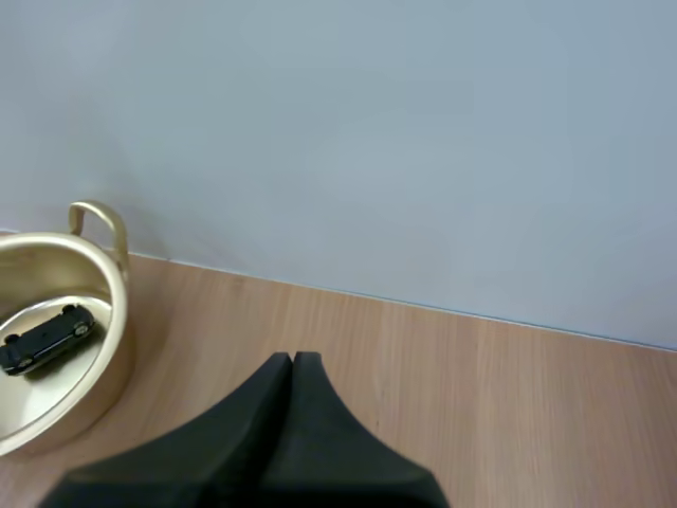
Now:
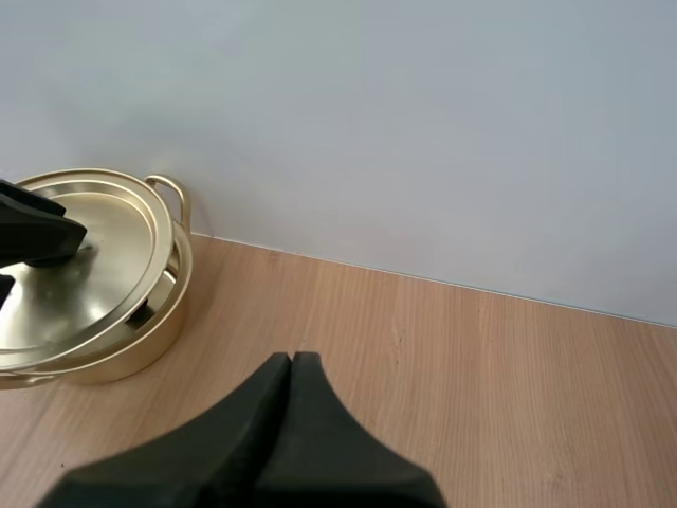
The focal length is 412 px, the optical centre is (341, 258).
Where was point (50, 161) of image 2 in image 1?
out of view
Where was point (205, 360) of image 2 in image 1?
[156, 417]
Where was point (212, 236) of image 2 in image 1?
[168, 259]
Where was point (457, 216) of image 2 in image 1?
[449, 242]
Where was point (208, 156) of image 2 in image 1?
[142, 176]
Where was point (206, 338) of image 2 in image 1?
[158, 389]
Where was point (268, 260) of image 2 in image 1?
[231, 287]
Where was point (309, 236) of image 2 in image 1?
[276, 260]
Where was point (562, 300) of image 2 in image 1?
[574, 326]
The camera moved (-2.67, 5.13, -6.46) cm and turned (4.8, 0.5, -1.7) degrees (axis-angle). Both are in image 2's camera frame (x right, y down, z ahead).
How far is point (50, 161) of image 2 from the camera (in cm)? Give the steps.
Match in image 1: out of view, so can't triangulate
Estimated depth: about 40.7 cm
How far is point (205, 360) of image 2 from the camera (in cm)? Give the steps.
Match in image 1: (156, 417)
Lens distortion: small
Corrected for the turn = (156, 417) rotated by (-4.8, -0.5, 1.7) degrees = (139, 453)
Parallax in y = 453 - 360 = 93 px
Pixels from centre = 453 - 258 = 195 px
Depth = (focal length * move down - pixels from centre * move ahead) / parallax = (412 * 5.13 - 195 * (-6.46)) / 93 = (2113.56 - (-1259.7)) / 93 = 3373.26 / 93 = 36.3 cm
